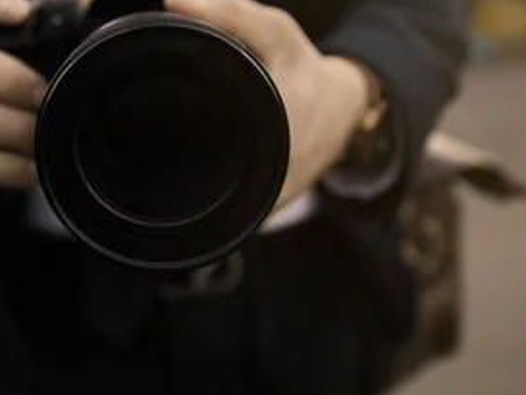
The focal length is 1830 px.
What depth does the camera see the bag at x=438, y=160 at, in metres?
Looks like 1.741 metres.
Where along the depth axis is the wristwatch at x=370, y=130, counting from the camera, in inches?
Approximately 55.4 inches.
